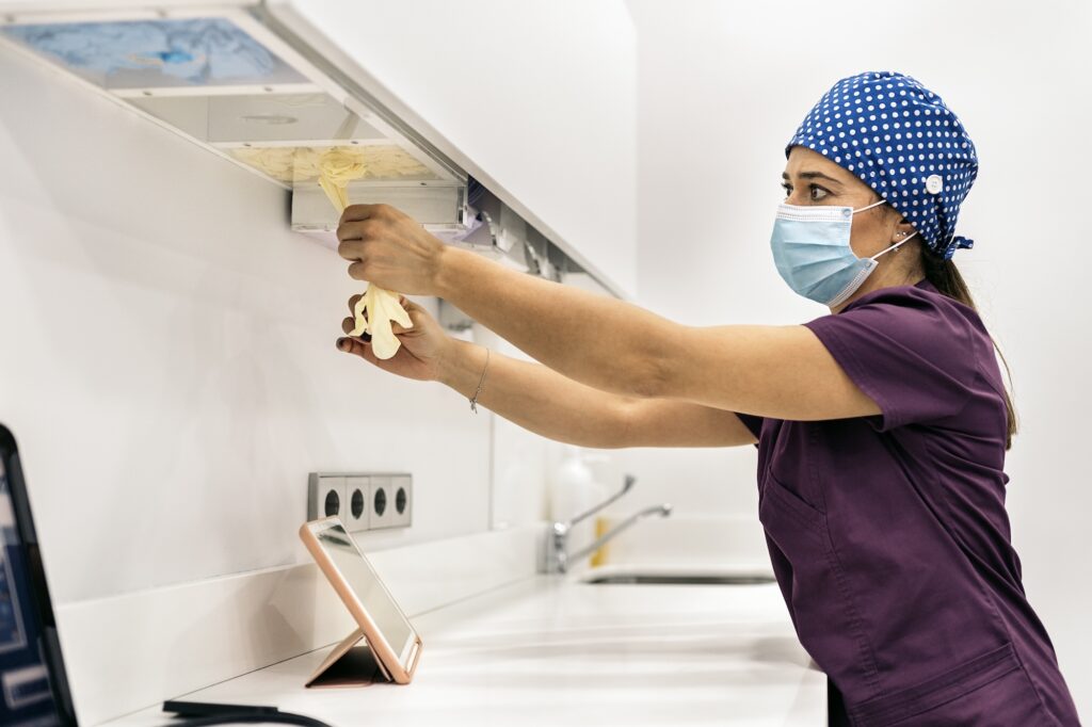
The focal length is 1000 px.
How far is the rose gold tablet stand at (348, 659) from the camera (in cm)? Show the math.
Endpoints: (306, 681), (392, 681)
Actual span ~ 9.2 cm
Span in pixels = 392 - 306 = 86 px
Distance from the camera = focal length * actual span / span in pixels = 1000 * 9.2 / 86 = 107.0 cm
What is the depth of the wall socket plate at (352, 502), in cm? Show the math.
Endpoints: (307, 502), (412, 503)
Actual span ~ 15.0 cm
Span in pixels = sqrt((412 - 307)**2 + (503 - 502)**2) = 105 px
Distance from the camera = focal length * actual span / span in pixels = 1000 * 15.0 / 105 = 142.9 cm
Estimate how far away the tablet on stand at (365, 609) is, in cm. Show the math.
Endpoints: (339, 518), (339, 683)
Actual span ~ 17.8 cm
Span in pixels = 683 - 518 = 165 px
Distance from the camera = focal length * actual span / span in pixels = 1000 * 17.8 / 165 = 107.9 cm
